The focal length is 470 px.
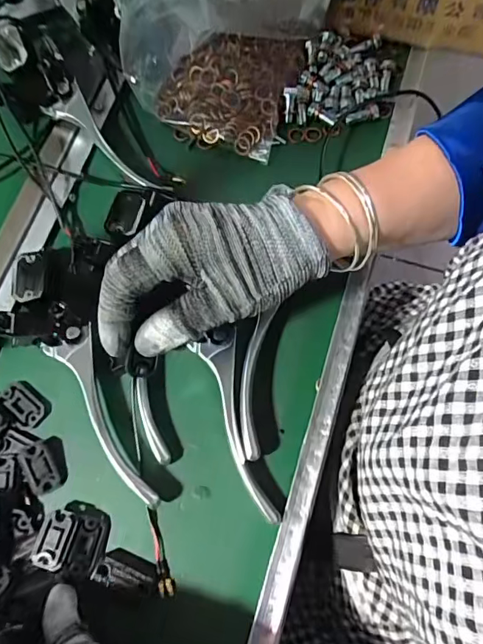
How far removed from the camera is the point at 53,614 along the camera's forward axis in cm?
28.8

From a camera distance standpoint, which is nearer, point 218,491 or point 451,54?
point 218,491

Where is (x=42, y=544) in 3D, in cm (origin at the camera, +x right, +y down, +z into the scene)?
(-13.3, 14.9, 31.6)

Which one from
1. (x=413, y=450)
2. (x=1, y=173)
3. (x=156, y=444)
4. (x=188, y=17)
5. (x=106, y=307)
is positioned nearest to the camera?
(x=413, y=450)

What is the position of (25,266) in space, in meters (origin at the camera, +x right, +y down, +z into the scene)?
(-0.164, -0.042, 0.360)

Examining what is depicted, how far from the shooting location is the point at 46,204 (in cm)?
40.4

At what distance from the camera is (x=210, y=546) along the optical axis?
331mm

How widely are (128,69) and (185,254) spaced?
0.26 metres

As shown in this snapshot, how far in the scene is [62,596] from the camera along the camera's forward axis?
0.30 meters

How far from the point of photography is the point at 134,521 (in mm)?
336

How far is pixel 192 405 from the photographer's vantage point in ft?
1.18

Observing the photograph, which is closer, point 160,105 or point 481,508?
point 481,508

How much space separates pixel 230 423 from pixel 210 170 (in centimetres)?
22.8

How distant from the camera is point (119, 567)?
0.32 meters

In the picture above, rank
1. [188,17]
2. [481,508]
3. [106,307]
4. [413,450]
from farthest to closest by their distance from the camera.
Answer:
[188,17]
[106,307]
[413,450]
[481,508]

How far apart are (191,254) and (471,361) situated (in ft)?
0.47

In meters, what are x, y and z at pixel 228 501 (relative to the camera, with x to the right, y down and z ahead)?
(-0.009, 0.130, 0.341)

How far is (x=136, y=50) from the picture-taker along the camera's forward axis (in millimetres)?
402

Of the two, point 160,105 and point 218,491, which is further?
point 160,105

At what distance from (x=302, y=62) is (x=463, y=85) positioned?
0.16m

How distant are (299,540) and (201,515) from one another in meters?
0.07

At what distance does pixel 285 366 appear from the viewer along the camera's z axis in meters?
0.36

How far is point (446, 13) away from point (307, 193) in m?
0.28
